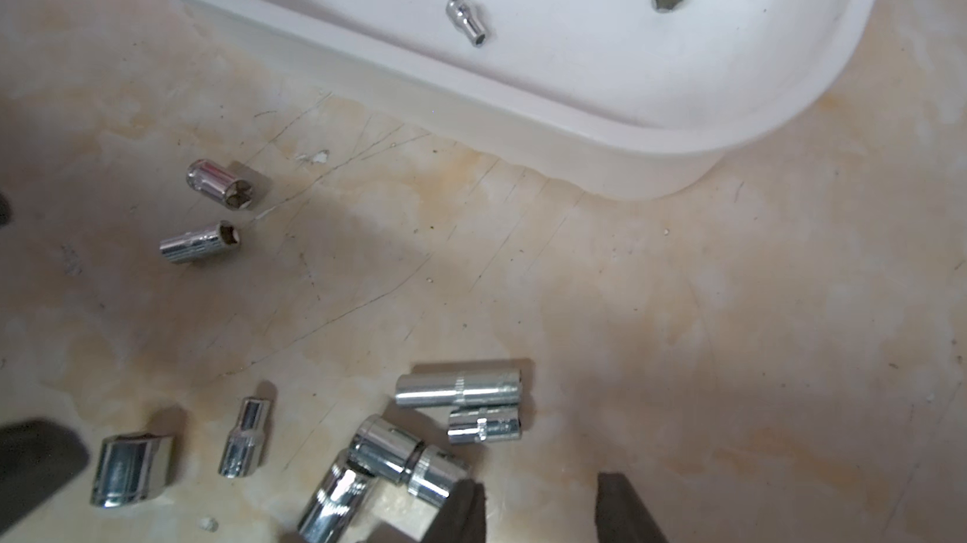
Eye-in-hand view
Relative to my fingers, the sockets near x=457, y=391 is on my left.
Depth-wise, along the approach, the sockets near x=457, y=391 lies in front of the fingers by 5.1 cm.
